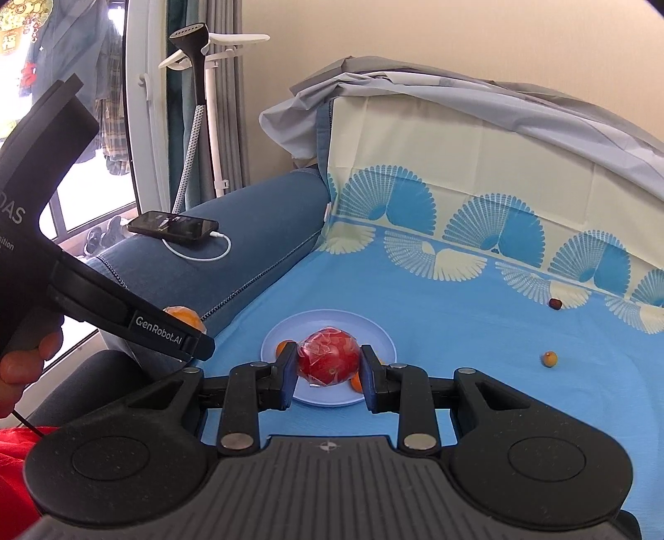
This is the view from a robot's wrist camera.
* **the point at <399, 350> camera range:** 0.487 meters
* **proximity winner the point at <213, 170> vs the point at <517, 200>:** The point at <517, 200>
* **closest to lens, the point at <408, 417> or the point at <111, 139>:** The point at <408, 417>
